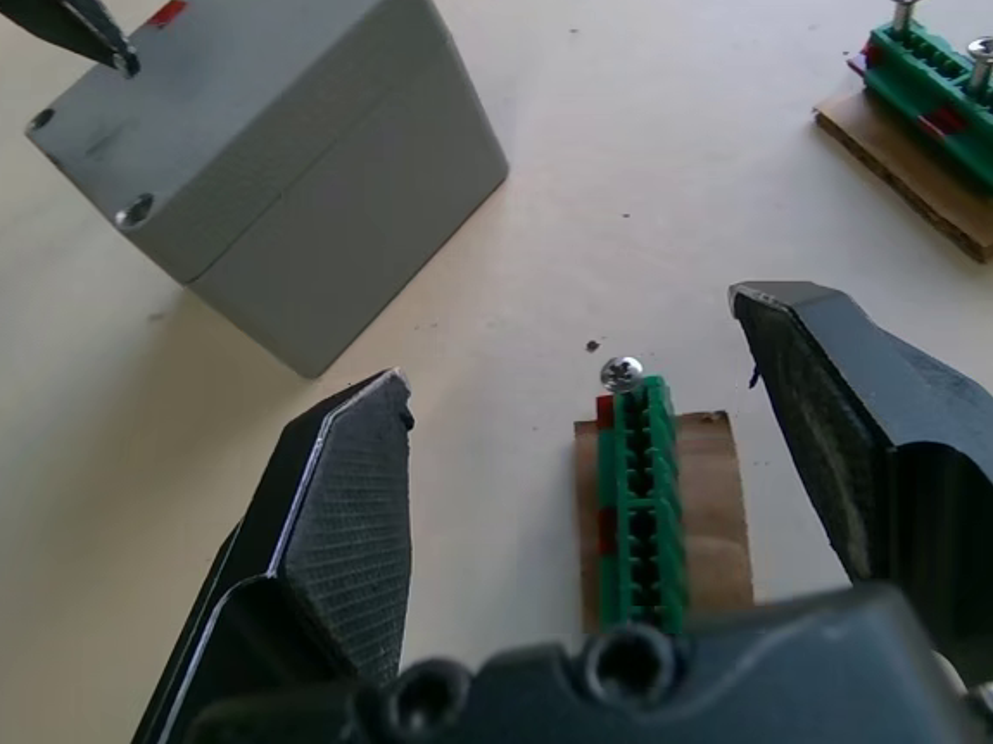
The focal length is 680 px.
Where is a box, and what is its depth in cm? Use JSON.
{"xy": [259, 142], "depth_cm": 13.1}
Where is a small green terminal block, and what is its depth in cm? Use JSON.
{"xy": [639, 477], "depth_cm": 11.3}
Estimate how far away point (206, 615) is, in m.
0.06
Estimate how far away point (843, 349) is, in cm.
7.2
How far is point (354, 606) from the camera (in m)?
0.07
